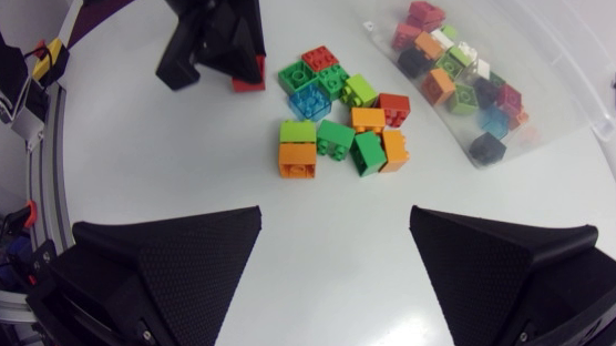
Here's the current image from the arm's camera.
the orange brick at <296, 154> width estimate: 3.0 cm
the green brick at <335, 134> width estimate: 3.1 cm
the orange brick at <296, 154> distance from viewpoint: 21.0 cm
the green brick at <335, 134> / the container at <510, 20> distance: 17.2 cm
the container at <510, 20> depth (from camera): 12.8 cm
